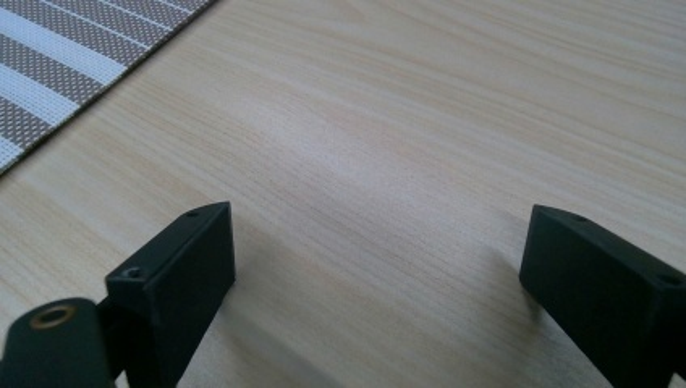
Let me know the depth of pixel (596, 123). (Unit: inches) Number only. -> 5.1
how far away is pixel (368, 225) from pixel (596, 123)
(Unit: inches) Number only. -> 3.7
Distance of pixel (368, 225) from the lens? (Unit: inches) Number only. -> 4.3
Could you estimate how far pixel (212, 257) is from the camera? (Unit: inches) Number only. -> 2.9
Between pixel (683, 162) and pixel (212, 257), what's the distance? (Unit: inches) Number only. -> 6.1
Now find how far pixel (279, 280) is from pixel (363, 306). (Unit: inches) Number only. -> 1.0
